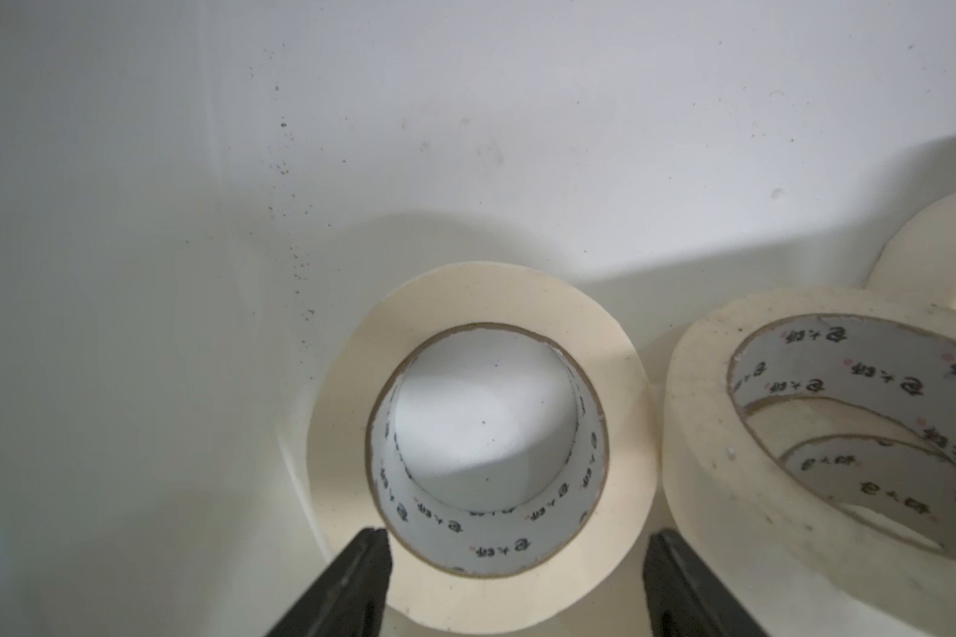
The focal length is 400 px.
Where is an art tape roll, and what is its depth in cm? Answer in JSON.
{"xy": [486, 365], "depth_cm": 16.1}
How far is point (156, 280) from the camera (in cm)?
14.8
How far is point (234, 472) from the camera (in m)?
0.154
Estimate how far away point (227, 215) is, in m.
0.148
